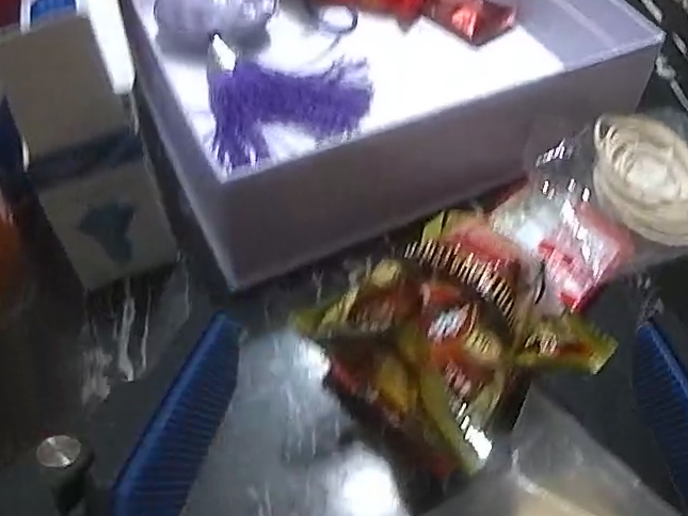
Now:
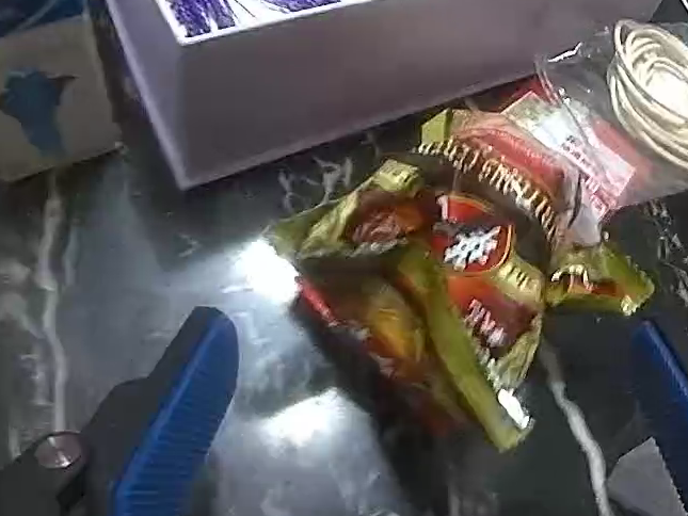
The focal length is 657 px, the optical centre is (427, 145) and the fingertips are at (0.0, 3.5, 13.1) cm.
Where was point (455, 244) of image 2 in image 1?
[435, 323]
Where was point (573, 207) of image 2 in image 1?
[538, 287]
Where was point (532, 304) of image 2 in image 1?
[492, 364]
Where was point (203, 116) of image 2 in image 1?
[246, 233]
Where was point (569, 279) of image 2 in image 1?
[540, 343]
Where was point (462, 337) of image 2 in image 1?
[441, 392]
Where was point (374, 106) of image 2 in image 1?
[391, 212]
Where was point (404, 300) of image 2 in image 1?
[402, 367]
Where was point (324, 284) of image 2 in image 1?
[345, 359]
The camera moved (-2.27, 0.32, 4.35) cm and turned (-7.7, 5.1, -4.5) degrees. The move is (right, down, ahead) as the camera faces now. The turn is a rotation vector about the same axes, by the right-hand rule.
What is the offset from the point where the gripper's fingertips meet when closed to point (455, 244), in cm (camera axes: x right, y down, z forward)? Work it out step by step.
In image 1: (435, 323)
Lens distortion: small
Corrected for the turn = (435, 323) rotated by (7.7, -5.1, 4.5) degrees = (367, 229)
Parallax in x = 367 - 455 = -88 px
Pixels from centre = 367 - 427 = -60 px
Depth = (focal length × move right - pixels from centre × move ahead) / parallax = (657 × (-2.27) - (-60) × 4.35) / (-88) = (-1491.39 - (-261)) / (-88) = -1230.39 / (-88) = 14.0 cm
Right of the camera = (x - centre x) × depth / focal length = (455 - 427) × 14.0 / 657 = 0.6 cm
Down from the camera = (y - centre y) × depth / focal length = (244 - 145) × 14.0 / 657 = 2.1 cm
From the fingertips = (right, down, depth) - fingertips = (0.6, 2.1, 14.0) - (0.0, 3.5, 13.1) = (0.6, -1.4, 0.9) cm
Would the fingertips close on that exact spot? maybe
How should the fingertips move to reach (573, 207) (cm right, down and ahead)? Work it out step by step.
In image 1: (538, 287)
Lens distortion: small
Corrected for the turn = (538, 287) rotated by (7.7, -5.1, 4.5) degrees = (469, 201)
Parallax in x = 469 - 573 = -104 px
Pixels from centre = 469 - 427 = 42 px
Depth = (focal length × move right - pixels from centre × move ahead) / parallax = (657 × (-2.27) - 42 × 4.35) / (-104) = (-1491.39 - 182.7) / (-104) = -1674.09 / (-104) = 16.1 cm
Right of the camera = (x - centre x) × depth / focal length = (573 - 427) × 16.1 / 657 = 3.6 cm
Down from the camera = (y - centre y) × depth / focal length = (207 - 145) × 16.1 / 657 = 1.5 cm
From the fingertips = (right, down, depth) - fingertips = (3.6, 1.5, 16.1) - (0.0, 3.5, 13.1) = (3.6, -2.0, 3.0) cm
Would the fingertips close on that exact spot? no
